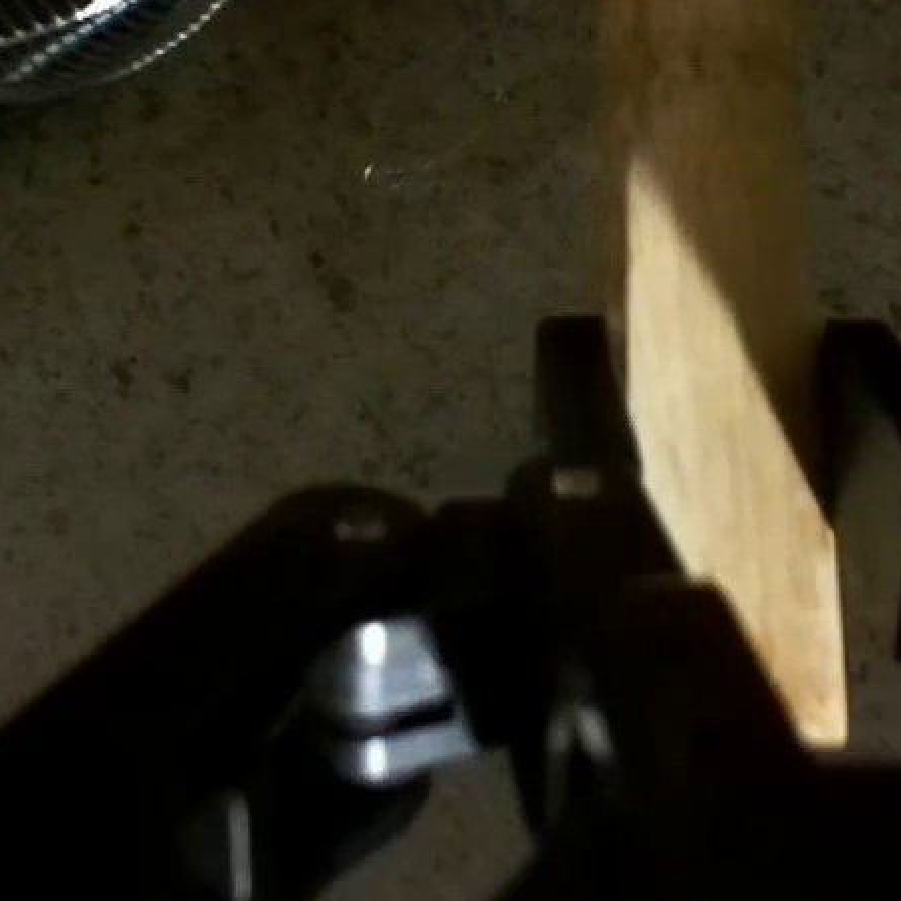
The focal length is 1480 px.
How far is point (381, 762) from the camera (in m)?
0.12
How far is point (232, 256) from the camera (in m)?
0.49
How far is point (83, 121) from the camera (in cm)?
49.6
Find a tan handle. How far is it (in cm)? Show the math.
Position in the image: (712, 285)
Edge pixels: (612, 143), (799, 129)
Size in the image = sqrt((799 - 612)**2 + (143 - 129)**2) = 188 px
True size ~ 2.2 cm
Depth = focal length * true size / size in the image = 1480 * 2.2 / 188 = 17.3 cm
